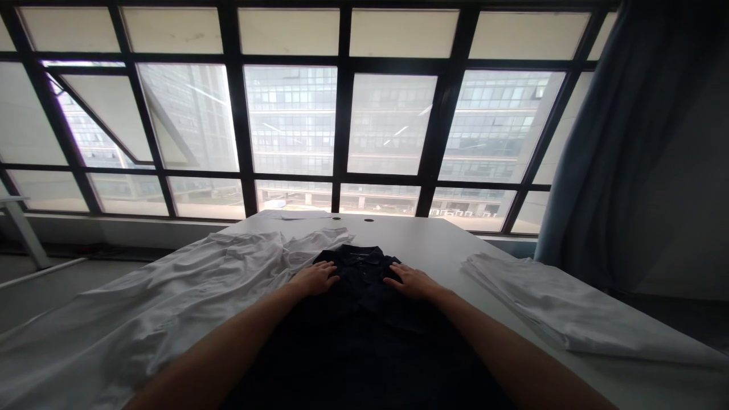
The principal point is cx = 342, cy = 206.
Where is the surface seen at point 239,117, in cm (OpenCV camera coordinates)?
(-82.0, -94.6, 145.0)

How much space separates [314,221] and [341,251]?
0.507 metres

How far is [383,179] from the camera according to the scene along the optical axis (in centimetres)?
158.8

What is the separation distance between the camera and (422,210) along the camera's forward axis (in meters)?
1.765

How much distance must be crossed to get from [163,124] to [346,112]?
1.797 m

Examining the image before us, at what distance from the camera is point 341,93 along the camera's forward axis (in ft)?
4.622

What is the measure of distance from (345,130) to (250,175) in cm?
98.5

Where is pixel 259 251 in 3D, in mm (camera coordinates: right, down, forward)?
(-282, 204, 619)

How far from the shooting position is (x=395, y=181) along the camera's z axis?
160.1 cm

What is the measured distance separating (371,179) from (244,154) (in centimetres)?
112.1

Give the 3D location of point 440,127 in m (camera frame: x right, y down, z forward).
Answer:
(0.784, -0.847, 1.468)

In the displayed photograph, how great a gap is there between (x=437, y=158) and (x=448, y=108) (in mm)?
501

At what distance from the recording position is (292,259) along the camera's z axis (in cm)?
56.3

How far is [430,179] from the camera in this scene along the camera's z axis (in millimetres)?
1624

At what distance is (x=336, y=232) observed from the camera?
81.7cm

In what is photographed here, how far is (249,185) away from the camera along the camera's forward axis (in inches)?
68.15

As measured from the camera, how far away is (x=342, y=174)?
1.535 m
